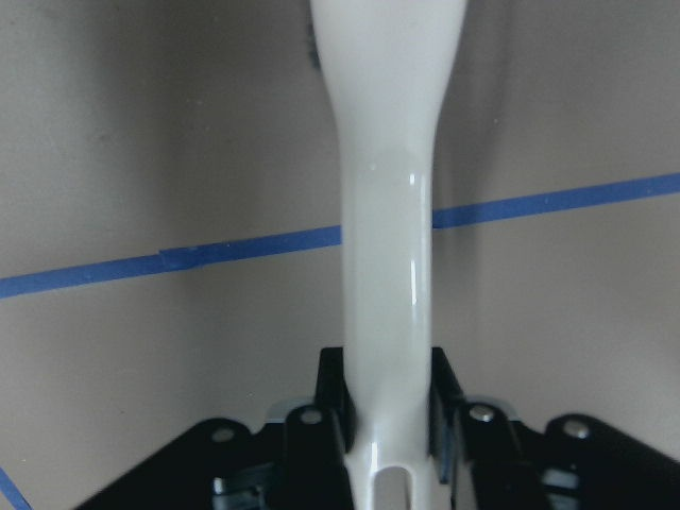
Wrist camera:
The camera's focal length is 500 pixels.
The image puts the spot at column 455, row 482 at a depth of 11.4 cm.
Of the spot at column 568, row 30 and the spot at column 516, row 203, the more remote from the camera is the spot at column 516, row 203.
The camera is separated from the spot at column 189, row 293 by 23.2 cm.
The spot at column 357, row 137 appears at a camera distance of 13.0 cm.
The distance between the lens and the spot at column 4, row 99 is 18.3 cm.
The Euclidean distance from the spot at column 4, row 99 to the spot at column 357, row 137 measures 14.2 cm.
